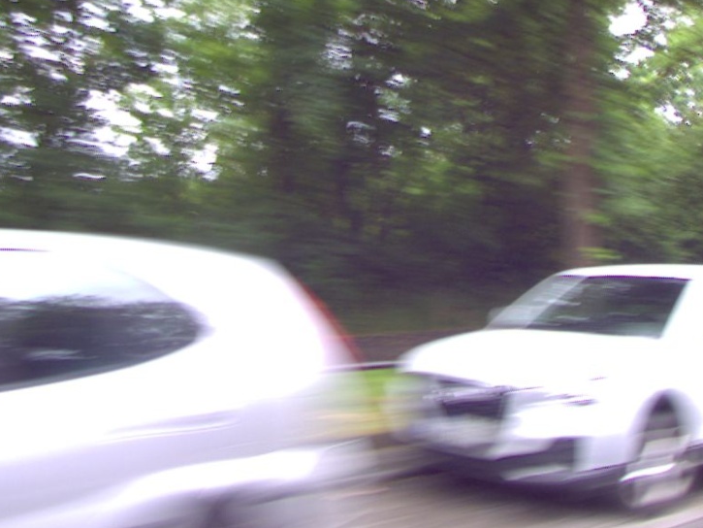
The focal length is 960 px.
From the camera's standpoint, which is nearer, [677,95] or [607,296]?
[607,296]

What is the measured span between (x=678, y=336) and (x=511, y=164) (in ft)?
48.8

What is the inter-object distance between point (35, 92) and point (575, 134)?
372 inches

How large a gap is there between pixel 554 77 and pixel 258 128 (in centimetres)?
689

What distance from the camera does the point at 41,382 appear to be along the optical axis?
4119 millimetres

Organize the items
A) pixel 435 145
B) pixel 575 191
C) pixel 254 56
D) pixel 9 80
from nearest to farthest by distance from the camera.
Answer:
pixel 575 191 → pixel 9 80 → pixel 254 56 → pixel 435 145

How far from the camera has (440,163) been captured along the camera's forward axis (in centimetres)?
2510

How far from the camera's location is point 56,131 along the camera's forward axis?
1435cm

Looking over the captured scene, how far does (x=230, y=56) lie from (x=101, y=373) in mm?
17302

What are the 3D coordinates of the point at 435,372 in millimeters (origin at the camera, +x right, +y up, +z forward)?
(549, -685, 6369)

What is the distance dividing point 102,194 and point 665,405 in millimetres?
9569

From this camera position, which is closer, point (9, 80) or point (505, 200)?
point (9, 80)

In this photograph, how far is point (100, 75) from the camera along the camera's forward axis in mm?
17425

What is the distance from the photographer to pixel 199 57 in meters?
21.0

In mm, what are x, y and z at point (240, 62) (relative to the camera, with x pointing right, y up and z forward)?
(-2402, 4205, 20788)

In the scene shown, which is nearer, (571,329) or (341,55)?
(571,329)

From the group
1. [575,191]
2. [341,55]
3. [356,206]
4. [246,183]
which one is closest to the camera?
[575,191]

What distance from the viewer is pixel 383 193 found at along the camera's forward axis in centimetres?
2077

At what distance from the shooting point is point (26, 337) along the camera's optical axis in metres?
4.43

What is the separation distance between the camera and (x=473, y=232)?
18.7 metres

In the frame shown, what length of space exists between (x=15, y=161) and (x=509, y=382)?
10113 millimetres

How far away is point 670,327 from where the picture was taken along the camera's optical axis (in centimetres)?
635

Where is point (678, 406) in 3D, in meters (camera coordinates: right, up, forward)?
(2.09, -0.87, 6.26)
